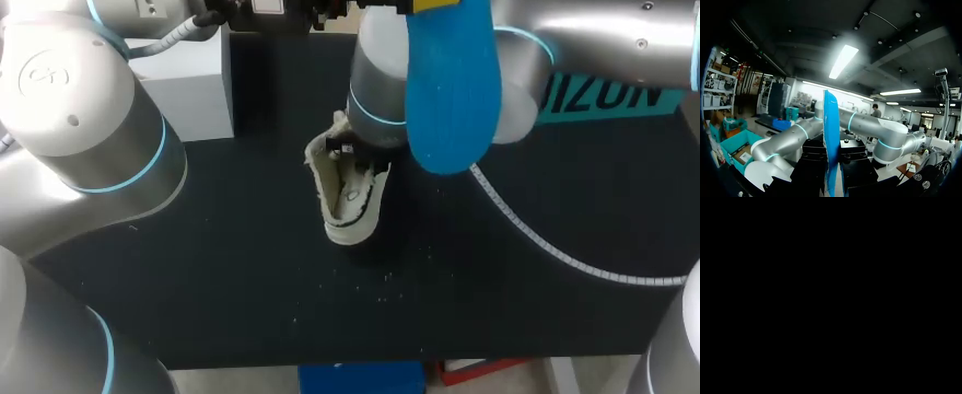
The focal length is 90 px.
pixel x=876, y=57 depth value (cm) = 201
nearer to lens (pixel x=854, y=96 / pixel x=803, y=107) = pixel x=803, y=107
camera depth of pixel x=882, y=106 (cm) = 522
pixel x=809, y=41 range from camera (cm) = 222
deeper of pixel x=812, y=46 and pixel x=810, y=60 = pixel x=810, y=60
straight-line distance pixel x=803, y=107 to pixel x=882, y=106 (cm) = 497
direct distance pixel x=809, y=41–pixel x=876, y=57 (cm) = 207
